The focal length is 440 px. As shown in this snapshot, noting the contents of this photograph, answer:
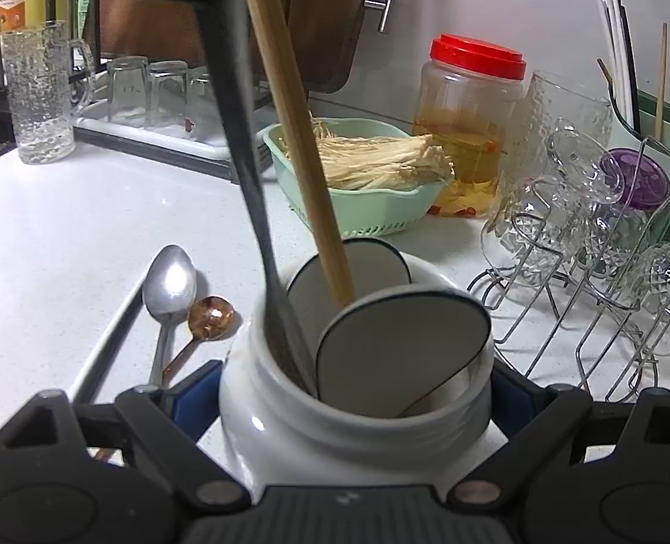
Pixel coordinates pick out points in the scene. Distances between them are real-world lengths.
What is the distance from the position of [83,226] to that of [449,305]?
346mm

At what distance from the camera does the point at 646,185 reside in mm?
232

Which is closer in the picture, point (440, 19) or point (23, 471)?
point (23, 471)

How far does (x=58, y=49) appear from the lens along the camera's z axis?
0.36 metres

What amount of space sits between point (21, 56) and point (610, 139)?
1.945ft

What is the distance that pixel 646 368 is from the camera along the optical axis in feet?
0.90

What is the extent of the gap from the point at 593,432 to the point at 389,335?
0.05 meters

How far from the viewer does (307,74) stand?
41.3 centimetres

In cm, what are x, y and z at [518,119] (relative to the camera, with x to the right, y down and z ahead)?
(17.3, -14.4, 36.7)

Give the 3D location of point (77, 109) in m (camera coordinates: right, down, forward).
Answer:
(-0.317, -0.195, 0.439)

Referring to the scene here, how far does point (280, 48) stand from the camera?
8.6 centimetres

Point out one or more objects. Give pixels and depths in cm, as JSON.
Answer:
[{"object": "counter", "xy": [18, 250], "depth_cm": 29.7}, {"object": "copper spoon", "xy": [210, 319], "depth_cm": 26.1}, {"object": "silver spoon", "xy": [168, 288], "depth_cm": 28.5}, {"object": "wooden handle", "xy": [296, 120], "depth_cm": 9.0}]

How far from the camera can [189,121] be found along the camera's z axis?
1.446 ft

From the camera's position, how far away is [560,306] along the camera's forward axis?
12.50 inches

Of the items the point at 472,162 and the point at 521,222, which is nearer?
the point at 521,222

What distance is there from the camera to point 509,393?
9.7 cm

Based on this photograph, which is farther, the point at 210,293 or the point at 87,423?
the point at 210,293

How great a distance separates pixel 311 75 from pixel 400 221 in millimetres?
189
